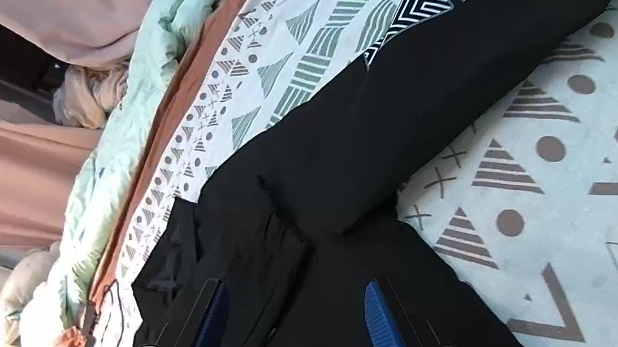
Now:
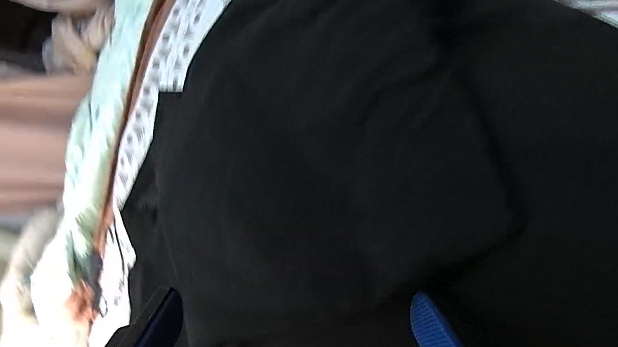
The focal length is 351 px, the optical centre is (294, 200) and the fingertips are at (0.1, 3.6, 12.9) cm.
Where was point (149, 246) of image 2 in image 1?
[161, 324]
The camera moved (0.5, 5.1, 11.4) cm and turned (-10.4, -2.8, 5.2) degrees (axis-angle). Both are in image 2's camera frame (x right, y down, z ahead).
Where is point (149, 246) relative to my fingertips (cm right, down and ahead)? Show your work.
Same point in image 1: (161, 324)
Lens distortion: too large to triangulate
Estimated depth: about 33.6 cm
Right of the camera: about -14.9 cm
Down from the camera: about 4.8 cm
From the fingertips = (right, down, depth) - fingertips = (-14.9, 4.8, 33.6) - (0.1, 3.6, 12.9) = (-15.0, 1.2, 20.7) cm
Between the fingers? no
